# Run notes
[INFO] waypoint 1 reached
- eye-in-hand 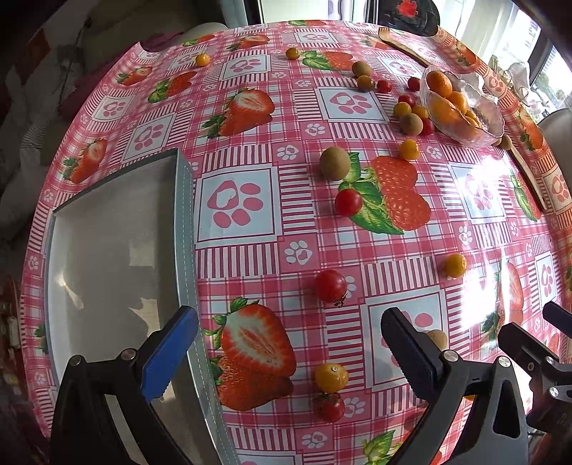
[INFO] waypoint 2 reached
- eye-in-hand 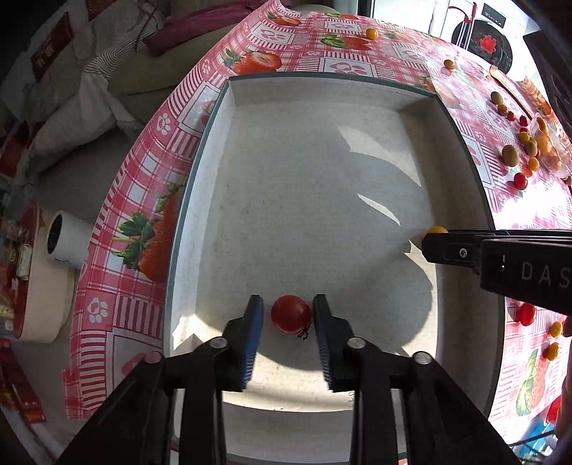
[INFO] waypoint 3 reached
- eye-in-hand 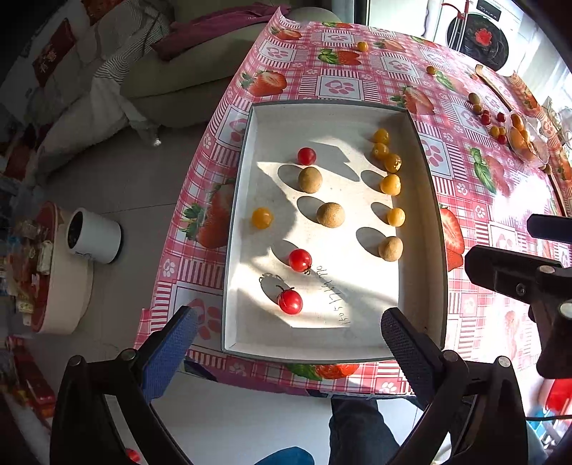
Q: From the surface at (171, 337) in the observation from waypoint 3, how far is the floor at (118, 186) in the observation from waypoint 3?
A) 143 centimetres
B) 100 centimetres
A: A
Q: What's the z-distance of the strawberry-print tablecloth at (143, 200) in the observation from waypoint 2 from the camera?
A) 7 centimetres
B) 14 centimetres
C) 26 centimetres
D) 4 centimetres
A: B
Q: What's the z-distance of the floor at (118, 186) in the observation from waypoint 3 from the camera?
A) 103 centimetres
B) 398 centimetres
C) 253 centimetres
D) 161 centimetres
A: A
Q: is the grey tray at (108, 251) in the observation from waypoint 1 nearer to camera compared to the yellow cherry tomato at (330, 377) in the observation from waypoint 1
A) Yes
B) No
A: B
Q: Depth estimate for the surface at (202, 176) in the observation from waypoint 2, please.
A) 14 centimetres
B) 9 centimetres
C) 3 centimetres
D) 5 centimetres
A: A
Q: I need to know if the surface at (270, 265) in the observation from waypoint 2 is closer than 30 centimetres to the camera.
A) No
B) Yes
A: B
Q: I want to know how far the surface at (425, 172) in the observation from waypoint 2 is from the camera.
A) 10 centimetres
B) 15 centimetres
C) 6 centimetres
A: B
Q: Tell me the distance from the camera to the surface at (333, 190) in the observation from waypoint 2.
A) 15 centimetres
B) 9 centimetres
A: A
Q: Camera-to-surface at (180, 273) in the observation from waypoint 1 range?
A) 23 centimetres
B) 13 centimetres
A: B
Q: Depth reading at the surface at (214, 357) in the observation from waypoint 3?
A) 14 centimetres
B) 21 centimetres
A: B
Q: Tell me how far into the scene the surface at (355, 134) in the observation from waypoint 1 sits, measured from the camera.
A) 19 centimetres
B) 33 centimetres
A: A
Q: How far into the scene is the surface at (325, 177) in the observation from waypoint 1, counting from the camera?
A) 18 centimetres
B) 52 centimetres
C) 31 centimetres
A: A
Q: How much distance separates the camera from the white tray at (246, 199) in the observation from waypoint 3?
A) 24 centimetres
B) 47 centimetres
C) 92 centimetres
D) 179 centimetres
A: A
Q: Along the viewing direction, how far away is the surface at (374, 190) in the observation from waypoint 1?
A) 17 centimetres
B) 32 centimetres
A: A
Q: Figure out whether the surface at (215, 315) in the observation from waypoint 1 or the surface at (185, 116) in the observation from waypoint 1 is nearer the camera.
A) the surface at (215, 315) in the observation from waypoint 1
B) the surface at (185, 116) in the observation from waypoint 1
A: A
